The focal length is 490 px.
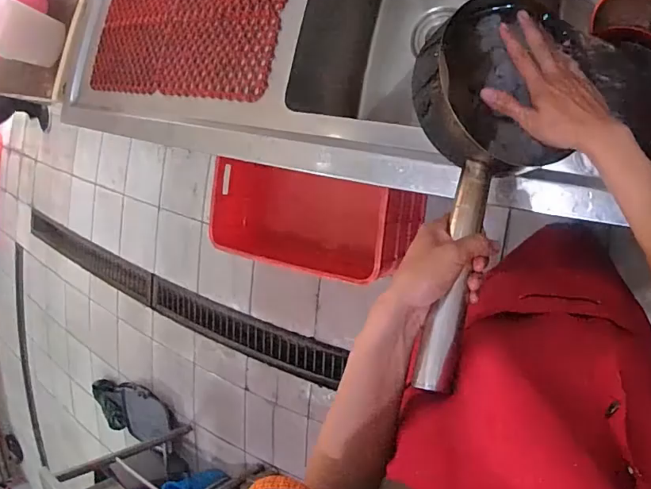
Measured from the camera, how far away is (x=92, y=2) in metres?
1.018

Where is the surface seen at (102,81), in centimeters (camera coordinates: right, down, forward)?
(-53.8, -32.9, 99.3)

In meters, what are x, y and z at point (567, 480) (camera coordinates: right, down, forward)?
(0.119, 0.135, 0.223)

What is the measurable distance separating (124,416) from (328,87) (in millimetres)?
2219

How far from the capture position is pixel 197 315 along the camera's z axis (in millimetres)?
2038

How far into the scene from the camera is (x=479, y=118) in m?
0.526

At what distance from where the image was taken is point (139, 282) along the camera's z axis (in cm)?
225.7

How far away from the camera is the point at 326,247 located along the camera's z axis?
149.4cm

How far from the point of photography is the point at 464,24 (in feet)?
1.677

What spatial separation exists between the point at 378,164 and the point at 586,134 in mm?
309

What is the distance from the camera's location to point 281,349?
1.825m

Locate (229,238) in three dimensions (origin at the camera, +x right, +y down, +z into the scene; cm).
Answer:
(-31.6, -1.3, 157.9)

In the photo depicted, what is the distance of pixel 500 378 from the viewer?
0.350 meters

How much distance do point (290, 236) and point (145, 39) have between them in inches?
29.90

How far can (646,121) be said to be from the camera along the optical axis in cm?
61.2
